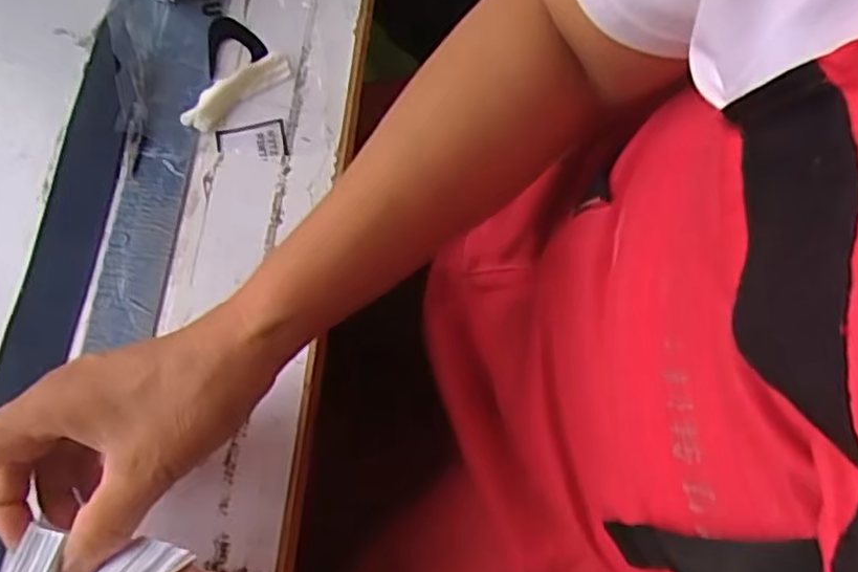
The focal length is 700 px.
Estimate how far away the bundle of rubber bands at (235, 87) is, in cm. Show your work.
Endpoints: (186, 126), (284, 56)
Physical size ≈ 7.5 cm
Apparent size = √((284 - 186)² + (126 - 56)²) = 120 px
Depth = focal length · physical size / apparent size = 700 · 7.5 / 120 = 43.8 cm
